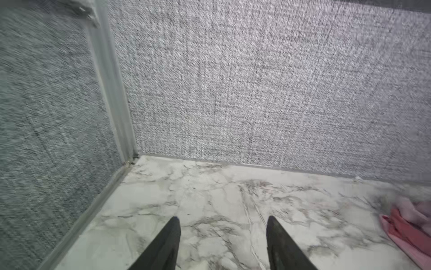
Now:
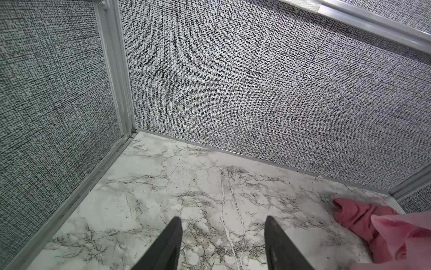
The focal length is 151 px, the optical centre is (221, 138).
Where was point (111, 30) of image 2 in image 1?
[102, 47]
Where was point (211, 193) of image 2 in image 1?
[232, 216]
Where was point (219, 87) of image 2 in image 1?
[224, 91]
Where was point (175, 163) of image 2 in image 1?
[185, 185]
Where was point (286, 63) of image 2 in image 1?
[297, 49]
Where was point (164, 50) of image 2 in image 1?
[160, 59]
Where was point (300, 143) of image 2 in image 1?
[326, 141]
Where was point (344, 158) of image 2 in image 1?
[382, 151]
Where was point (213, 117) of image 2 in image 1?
[222, 126]
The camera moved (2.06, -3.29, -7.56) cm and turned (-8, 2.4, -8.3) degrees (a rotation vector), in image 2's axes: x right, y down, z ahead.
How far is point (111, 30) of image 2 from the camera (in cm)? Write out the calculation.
Same point in image 1: (102, 47)
Lens distortion: small, but non-square pixels can throw off triangulation
Depth by eye ≈ 39.6 cm
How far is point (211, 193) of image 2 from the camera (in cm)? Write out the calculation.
Same point in image 1: (232, 216)
Lens distortion: small, but non-square pixels can throw off triangulation
Depth by eye ≈ 46.2 cm
